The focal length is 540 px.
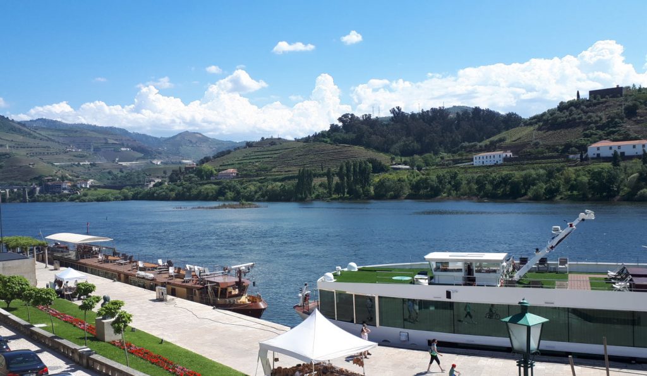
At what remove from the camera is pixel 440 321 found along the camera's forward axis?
2311 centimetres

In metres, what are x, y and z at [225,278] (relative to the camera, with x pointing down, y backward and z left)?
(6.17, -36.66, 6.62)

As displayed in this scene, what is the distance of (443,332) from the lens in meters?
23.1

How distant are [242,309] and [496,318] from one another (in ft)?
53.0

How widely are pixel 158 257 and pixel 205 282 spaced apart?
3131cm

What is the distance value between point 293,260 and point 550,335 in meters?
39.4

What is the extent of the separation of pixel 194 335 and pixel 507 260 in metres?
15.2

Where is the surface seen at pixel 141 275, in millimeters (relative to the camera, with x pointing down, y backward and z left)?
(6296, -39031, 13162)

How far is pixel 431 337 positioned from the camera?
23297 mm

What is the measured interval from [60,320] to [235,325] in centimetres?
847

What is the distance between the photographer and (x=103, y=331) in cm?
2284

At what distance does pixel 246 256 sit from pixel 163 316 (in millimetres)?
33471

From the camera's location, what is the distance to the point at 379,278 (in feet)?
84.2

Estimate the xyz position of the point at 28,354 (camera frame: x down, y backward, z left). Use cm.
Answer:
(532, -1730, 945)

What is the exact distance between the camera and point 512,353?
71.7 ft

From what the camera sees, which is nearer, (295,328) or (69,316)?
(295,328)

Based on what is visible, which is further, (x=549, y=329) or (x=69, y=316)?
(x=69, y=316)

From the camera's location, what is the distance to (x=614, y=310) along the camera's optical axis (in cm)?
2042

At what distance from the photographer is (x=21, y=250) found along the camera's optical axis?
51.5 m

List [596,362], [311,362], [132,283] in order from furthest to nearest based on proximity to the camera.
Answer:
[132,283] > [596,362] > [311,362]

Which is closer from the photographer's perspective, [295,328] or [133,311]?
[295,328]

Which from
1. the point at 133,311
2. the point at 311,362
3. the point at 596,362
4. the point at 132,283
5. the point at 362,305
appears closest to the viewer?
the point at 311,362

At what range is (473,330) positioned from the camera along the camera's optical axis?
22.5 meters
